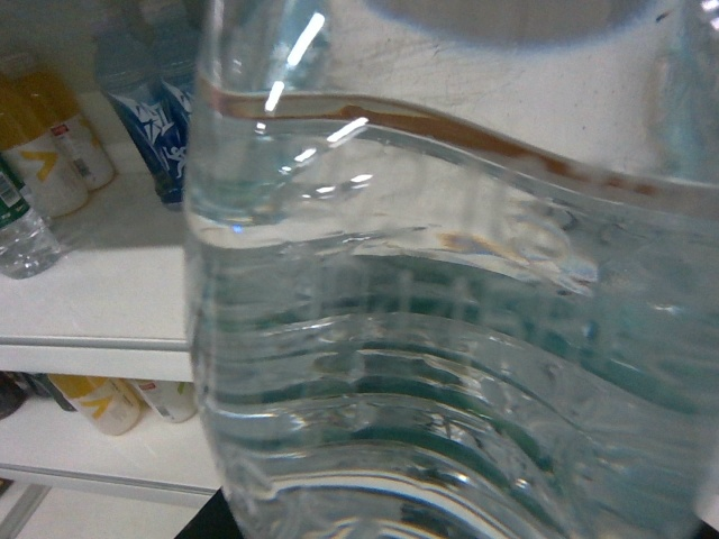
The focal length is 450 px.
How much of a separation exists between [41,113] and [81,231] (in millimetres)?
163

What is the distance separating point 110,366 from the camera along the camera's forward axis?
390mm

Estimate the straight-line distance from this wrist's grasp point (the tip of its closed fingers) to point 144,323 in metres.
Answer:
0.36

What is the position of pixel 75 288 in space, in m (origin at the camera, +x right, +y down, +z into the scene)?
(-0.304, 0.007, 0.459)

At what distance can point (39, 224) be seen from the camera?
1.632 ft

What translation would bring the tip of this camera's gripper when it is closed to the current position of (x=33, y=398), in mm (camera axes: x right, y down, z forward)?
(-598, 182, 675)

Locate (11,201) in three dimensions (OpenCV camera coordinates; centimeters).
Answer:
(-37.5, -8.4, 46.5)

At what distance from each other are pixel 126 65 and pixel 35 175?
218 millimetres

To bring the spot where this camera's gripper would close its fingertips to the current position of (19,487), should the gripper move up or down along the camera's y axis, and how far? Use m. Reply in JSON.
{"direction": "down", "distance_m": 0.424}

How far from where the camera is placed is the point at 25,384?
79.5 centimetres

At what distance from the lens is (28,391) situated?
0.79m

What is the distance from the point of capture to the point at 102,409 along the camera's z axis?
639 mm

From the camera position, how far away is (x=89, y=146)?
62.7cm

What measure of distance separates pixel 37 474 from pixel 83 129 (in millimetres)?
514

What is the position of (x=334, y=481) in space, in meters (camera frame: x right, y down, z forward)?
(-0.012, 0.067, 0.149)

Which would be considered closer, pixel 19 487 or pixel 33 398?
pixel 33 398

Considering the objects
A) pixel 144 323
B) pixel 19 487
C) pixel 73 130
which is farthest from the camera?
pixel 19 487

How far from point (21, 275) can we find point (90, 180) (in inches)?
7.89

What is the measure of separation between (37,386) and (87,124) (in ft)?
1.53

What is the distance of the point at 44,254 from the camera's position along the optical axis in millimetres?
497

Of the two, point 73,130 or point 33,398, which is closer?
point 73,130

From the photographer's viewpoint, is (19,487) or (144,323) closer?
(144,323)

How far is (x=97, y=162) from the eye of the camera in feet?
2.10

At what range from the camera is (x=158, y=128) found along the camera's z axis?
0.49m

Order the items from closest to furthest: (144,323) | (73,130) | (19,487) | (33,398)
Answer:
(144,323)
(73,130)
(33,398)
(19,487)

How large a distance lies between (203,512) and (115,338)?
351mm
